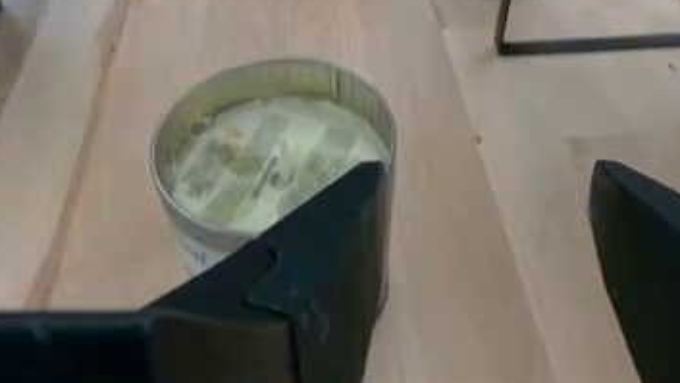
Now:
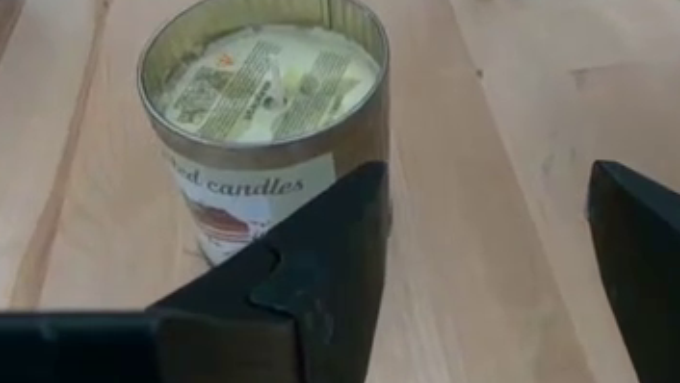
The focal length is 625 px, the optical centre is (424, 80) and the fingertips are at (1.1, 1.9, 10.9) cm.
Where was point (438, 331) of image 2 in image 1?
out of view
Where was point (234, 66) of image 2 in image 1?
[242, 139]
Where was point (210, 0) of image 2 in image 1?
[223, 74]
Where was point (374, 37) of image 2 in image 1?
[381, 118]
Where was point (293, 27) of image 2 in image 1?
[301, 100]
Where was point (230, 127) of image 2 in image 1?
[236, 206]
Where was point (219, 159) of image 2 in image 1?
[227, 244]
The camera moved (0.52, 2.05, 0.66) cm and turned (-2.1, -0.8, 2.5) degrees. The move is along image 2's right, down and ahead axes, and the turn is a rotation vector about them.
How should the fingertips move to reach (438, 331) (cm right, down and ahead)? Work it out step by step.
Same point in image 1: out of view, so can't triangulate
Estimated depth: about 22.1 cm
Right of the camera = (x - centre x) * depth / focal length = (438 - 424) * 22.1 / 625 = 0.5 cm
Down from the camera = (y - centre y) * depth / focal length = (331 - 80) * 22.1 / 625 = 8.9 cm
From the fingertips = (right, down, depth) - fingertips = (0.5, 8.9, 22.1) - (1.1, 1.9, 10.9) = (-0.6, 7.0, 11.2) cm
Between the fingers? no
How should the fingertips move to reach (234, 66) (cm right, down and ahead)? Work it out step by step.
Same point in image 1: (242, 139)
Lens distortion: small
Corrected for the turn = (242, 139) rotated by (2.1, 0.8, -2.5) degrees = (254, 123)
Disparity in y = 123 - 66 = 57 px
Pixels from centre = 123 - 80 = 43 px
Depth = (focal length * move down - pixels from centre * move ahead) / disparity = (625 * 2.05 - 43 * 0.66) / 57 = (1281.25 - 28.38) / 57 = 1252.87 / 57 = 22.0 cm
Right of the camera = (x - centre x) * depth / focal length = (234 - 424) * 22.0 / 625 = -6.7 cm
Down from the camera = (y - centre y) * depth / focal length = (66 - 80) * 22.0 / 625 = -0.5 cm
From the fingertips = (right, down, depth) - fingertips = (-6.7, -0.5, 22.0) - (1.1, 1.9, 10.9) = (-7.8, -2.4, 11.1) cm
Between the fingers? no
